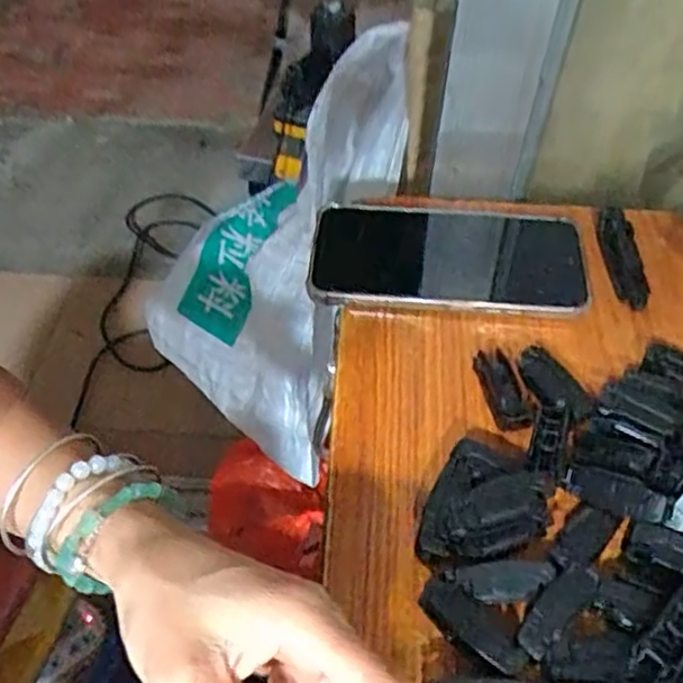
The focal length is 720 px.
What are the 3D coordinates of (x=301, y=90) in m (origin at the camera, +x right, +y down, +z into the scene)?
(-0.063, -0.400, 1.151)

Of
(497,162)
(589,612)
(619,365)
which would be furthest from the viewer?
(497,162)

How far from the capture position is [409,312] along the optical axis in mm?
432

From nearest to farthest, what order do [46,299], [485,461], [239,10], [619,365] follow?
1. [485,461]
2. [619,365]
3. [46,299]
4. [239,10]

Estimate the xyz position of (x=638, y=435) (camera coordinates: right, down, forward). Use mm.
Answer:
(148, 47, 360)

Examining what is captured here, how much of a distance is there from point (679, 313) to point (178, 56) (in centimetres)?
154.7

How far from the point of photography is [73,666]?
0.824 meters

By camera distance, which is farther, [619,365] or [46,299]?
[46,299]

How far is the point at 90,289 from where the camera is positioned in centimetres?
122.8

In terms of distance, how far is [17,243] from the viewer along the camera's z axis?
1319 mm

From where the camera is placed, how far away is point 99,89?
164.9 cm

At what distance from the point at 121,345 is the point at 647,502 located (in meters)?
0.951

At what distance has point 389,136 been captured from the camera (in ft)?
2.246

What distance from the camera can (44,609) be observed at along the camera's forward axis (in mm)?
607

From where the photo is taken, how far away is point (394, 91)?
2.265ft

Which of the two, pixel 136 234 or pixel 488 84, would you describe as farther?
pixel 136 234

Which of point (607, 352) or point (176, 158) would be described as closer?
point (607, 352)

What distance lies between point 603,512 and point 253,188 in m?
1.097

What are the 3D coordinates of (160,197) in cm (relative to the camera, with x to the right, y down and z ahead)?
(-34.9, -27.8, 139.2)

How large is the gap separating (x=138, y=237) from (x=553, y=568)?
1137 mm

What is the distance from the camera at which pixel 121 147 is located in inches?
60.00

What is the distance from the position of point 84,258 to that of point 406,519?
1091 mm

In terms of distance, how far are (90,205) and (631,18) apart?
1.082 meters
